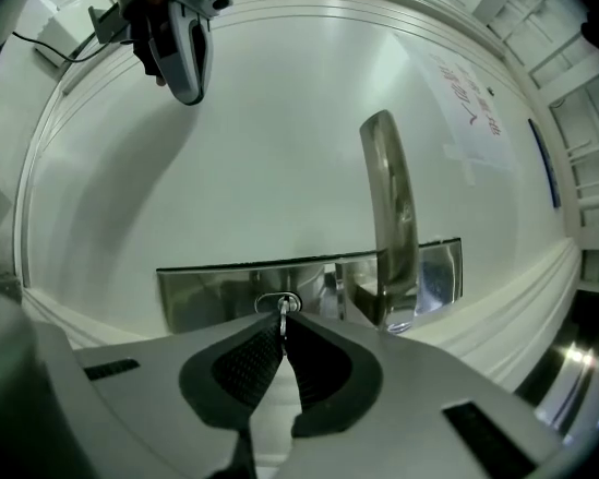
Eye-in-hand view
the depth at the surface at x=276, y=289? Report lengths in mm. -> Around 138mm.
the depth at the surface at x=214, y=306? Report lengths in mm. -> Around 138mm.
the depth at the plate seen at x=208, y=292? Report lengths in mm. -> Around 139mm.
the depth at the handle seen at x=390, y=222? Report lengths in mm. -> Around 85mm.
